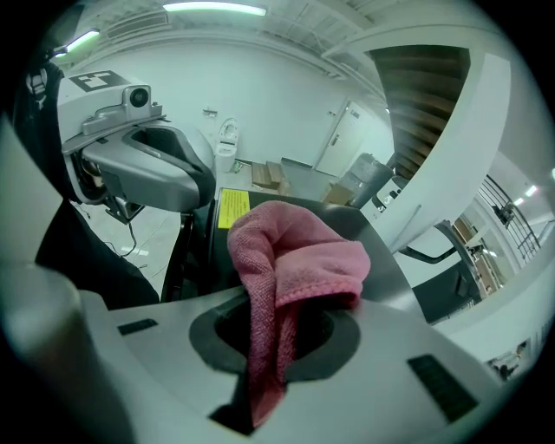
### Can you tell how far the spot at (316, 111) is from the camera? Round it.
Approx. 95 inches

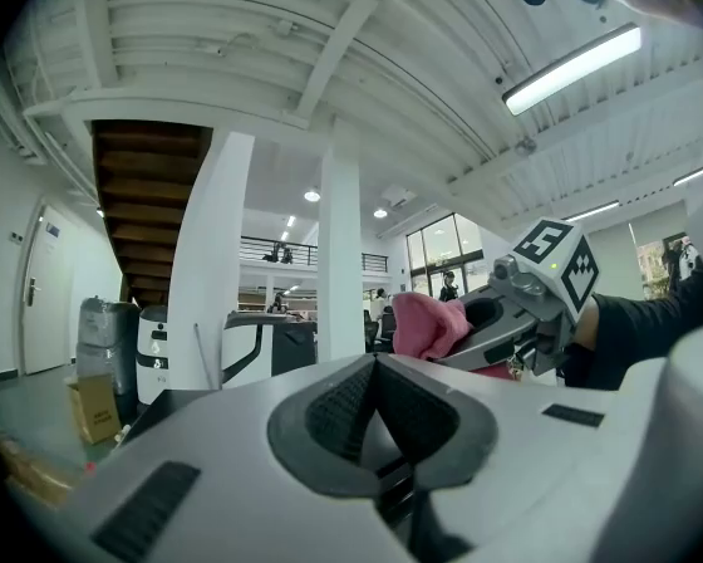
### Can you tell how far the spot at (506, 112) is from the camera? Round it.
Approx. 37 inches

